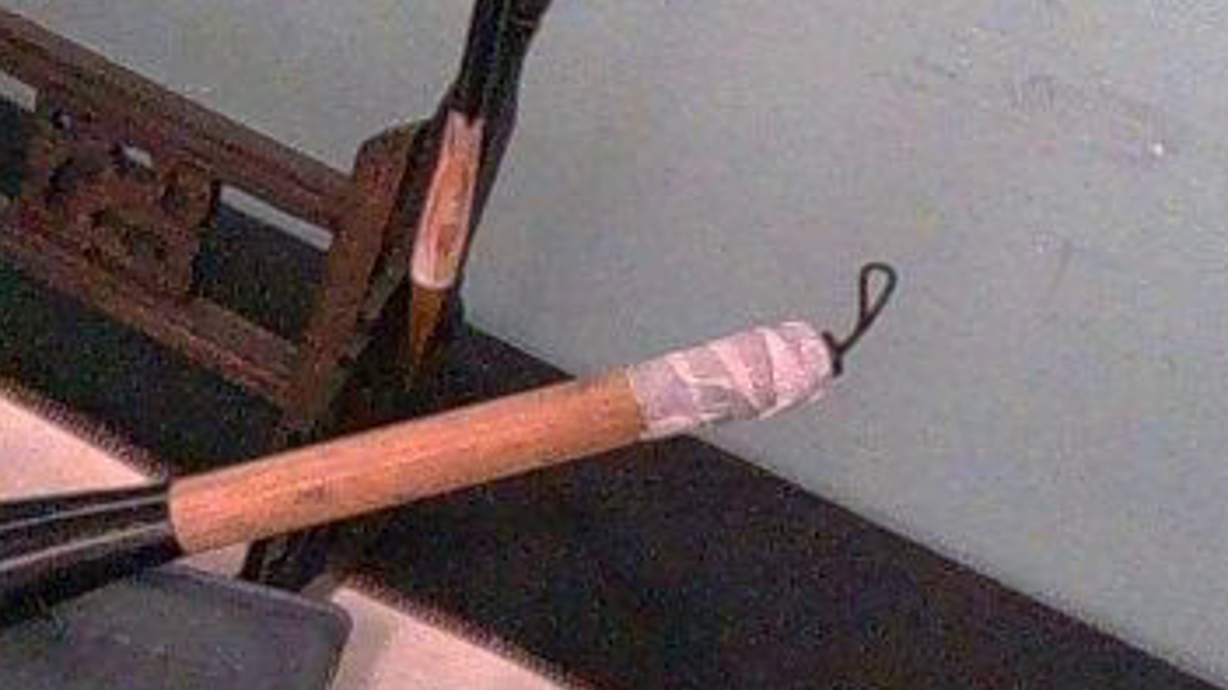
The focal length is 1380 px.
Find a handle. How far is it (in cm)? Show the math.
Position in the image: (750, 376)
Edges: (174, 519), (832, 354)
Span in the image = sqrt((832 - 174)**2 + (519 - 354)**2) = 678 px
Actual span ~ 11.5 cm
Distance = focal length * actual span / span in the image = 1380 * 11.5 / 678 = 23.4 cm
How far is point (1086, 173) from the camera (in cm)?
42.1
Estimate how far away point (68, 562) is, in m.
0.23
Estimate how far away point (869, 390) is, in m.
0.47
